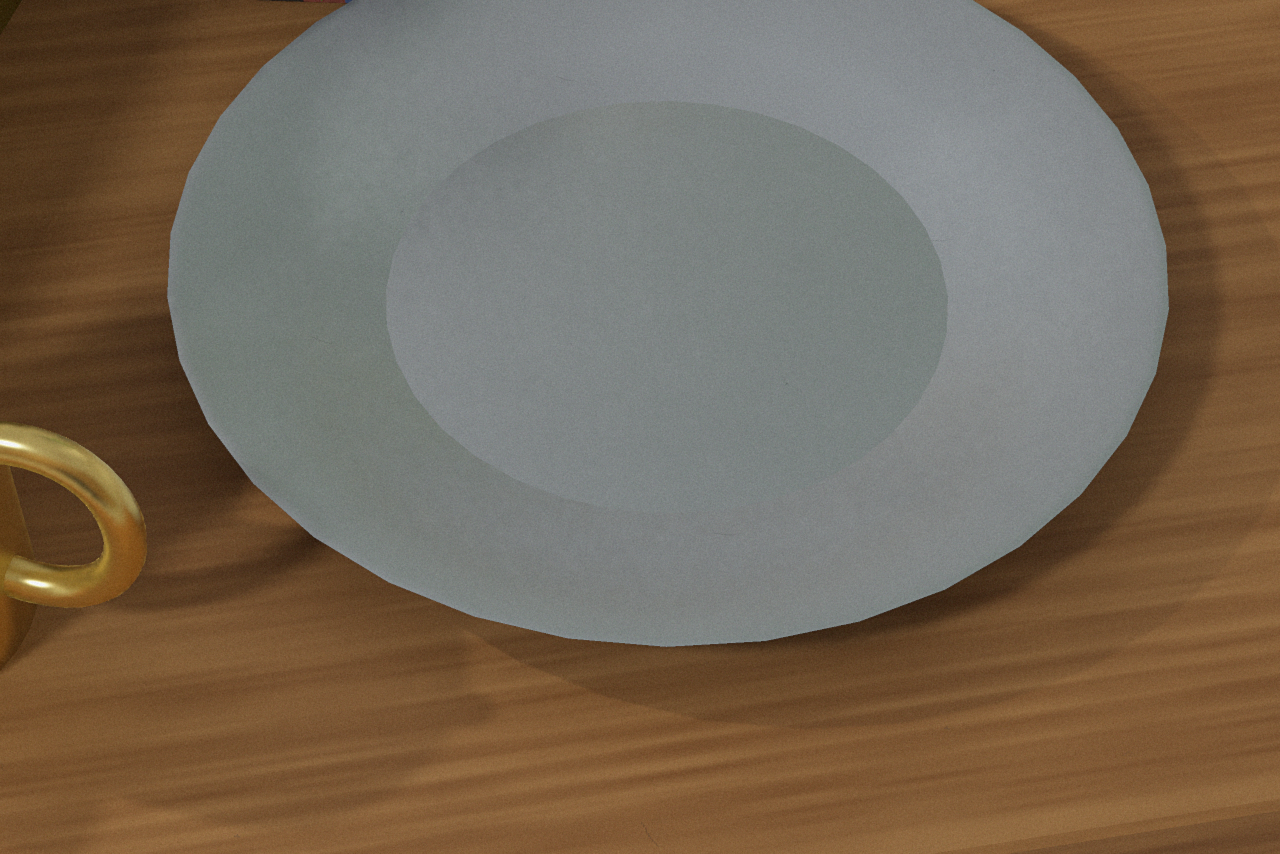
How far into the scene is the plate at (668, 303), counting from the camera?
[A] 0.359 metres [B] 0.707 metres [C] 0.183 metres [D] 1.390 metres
B
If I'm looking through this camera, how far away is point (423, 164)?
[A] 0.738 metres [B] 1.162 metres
A
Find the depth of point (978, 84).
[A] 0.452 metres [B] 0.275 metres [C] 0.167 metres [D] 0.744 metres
D
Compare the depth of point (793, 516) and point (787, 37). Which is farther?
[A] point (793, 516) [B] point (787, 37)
B
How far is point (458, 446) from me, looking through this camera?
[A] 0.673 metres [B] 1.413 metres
A
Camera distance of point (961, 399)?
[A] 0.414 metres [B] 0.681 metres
B
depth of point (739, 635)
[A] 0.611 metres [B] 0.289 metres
A
